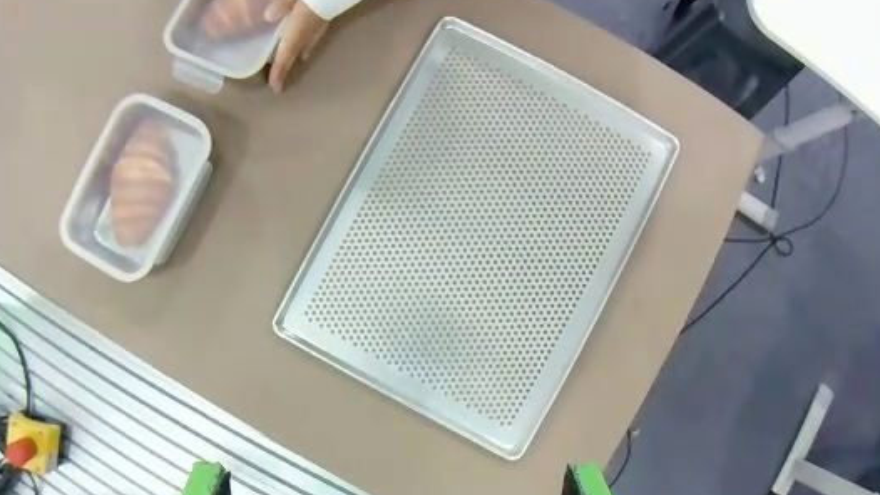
> To get to the bread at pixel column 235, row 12 in this view, which way must the perforated metal tray at pixel column 462, row 268 slide, left or right?
Left.
> When the perforated metal tray at pixel column 462, row 268 is moved to the bread, is the motion up or down in the image?
Up.
> Does the perforated metal tray at pixel column 462, row 268 measure narrower than 200 millimeters? Write 1 for yes and 0 for no.
0
